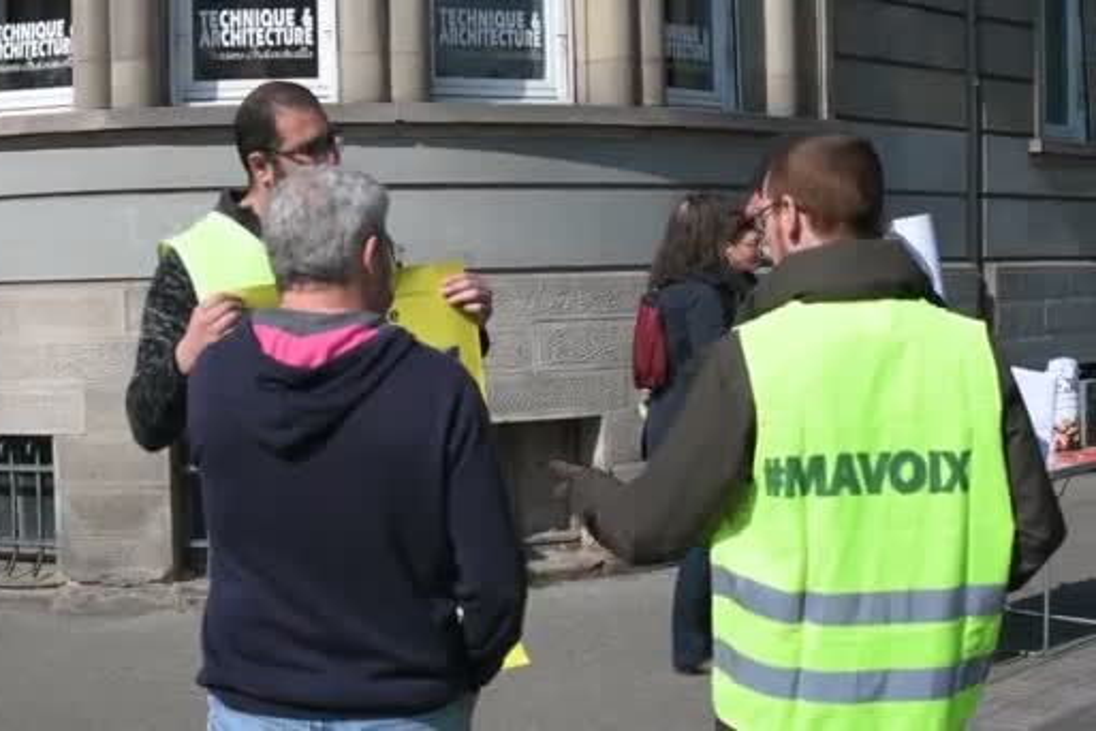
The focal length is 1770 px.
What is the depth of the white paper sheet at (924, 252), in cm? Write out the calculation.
Edges: (926, 213), (941, 297)
True size ≈ 32.5 cm
Size in pixels = √((941 − 926)² + (297 − 213)²) = 85 px
Depth = focal length × true size ÷ size in pixels = 1770 × 32.5 ÷ 85 = 676.8 cm
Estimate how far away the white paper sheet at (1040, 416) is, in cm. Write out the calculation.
Edges: (1012, 366), (1047, 462)
True size ≈ 38.7 cm
Size in pixels = √((1047 − 1012)² + (462 − 366)²) = 102 px
Depth = focal length × true size ÷ size in pixels = 1770 × 38.7 ÷ 102 = 671.6 cm
